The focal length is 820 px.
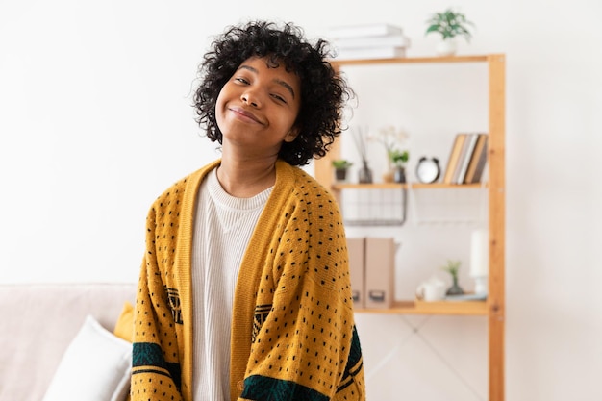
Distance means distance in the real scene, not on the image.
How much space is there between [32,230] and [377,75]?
1.68 metres

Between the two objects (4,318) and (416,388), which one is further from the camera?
(416,388)

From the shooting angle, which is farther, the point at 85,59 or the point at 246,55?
the point at 85,59

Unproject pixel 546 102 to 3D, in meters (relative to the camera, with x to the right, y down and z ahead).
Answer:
(0.98, -0.39, 3.26)

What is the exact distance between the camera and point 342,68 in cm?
341

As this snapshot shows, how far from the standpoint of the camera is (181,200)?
62.6 inches

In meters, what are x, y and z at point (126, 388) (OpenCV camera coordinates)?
(-0.53, 0.57, 2.47)

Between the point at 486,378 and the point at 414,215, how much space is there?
0.72m

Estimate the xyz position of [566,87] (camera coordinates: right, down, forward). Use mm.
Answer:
(1054, -450, 3250)

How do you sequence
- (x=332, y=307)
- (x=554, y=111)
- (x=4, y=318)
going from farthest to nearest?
1. (x=554, y=111)
2. (x=4, y=318)
3. (x=332, y=307)

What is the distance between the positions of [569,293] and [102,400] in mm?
1866

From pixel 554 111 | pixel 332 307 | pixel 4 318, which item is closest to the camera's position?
pixel 332 307

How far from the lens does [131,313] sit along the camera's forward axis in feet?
8.55

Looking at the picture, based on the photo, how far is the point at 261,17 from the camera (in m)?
3.46

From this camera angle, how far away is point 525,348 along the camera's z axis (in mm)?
3301

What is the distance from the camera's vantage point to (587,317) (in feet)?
10.6

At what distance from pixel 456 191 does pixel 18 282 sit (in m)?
1.97

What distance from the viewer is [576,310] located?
3.26m

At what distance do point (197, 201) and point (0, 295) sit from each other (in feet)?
4.99

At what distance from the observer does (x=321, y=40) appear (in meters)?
1.60

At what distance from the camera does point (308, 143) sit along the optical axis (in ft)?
5.31

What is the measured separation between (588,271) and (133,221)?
191 centimetres
